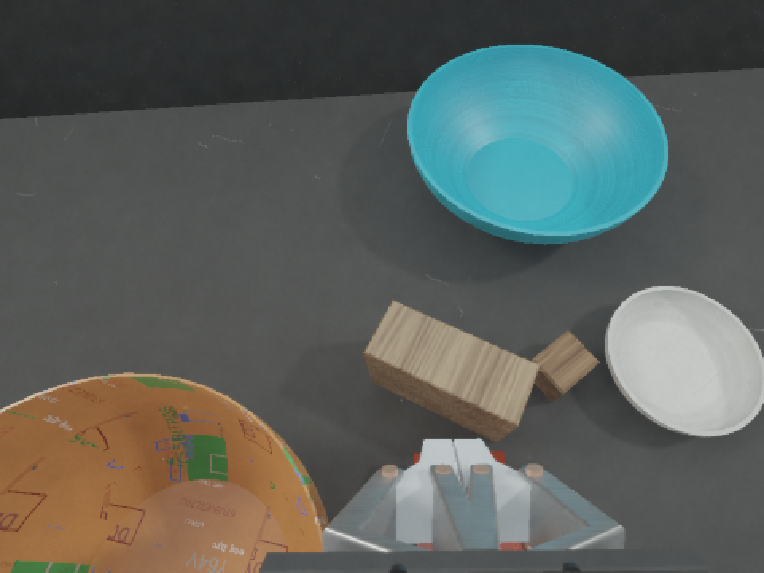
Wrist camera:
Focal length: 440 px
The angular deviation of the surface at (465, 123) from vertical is 52 degrees.
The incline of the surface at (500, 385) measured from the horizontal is 0 degrees.
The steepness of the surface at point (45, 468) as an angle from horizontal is 72 degrees.
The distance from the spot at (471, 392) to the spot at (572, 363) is 0.079 m.
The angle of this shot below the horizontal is 63 degrees.
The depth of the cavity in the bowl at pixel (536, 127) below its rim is 0.051 m.
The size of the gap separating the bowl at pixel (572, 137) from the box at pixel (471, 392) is 0.073 m.
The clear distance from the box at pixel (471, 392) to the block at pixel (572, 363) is 0.014 m.
